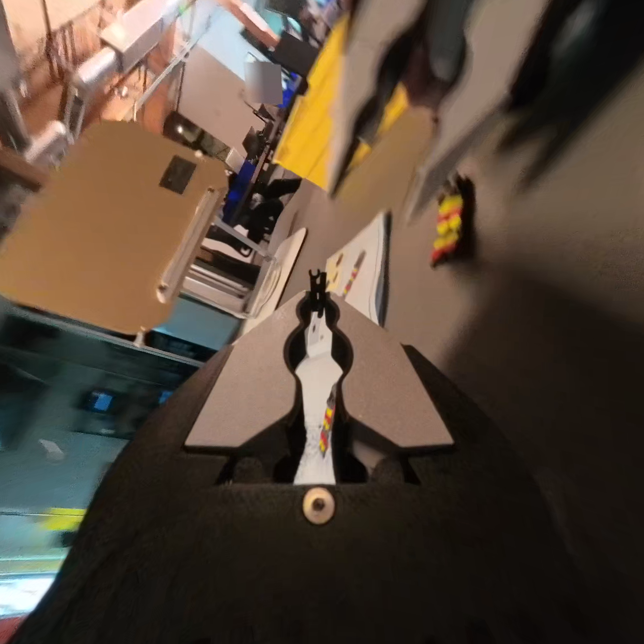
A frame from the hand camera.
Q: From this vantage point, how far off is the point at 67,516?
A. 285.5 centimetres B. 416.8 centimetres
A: B.
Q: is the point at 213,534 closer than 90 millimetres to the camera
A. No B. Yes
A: B.
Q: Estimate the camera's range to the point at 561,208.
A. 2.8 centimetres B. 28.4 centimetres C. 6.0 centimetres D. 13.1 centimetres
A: D.
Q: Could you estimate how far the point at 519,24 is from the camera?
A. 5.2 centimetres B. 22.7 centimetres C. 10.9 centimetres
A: C.
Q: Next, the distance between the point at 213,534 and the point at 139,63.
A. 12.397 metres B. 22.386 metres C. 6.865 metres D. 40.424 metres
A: C.
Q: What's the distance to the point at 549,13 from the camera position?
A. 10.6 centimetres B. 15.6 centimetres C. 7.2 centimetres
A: A.
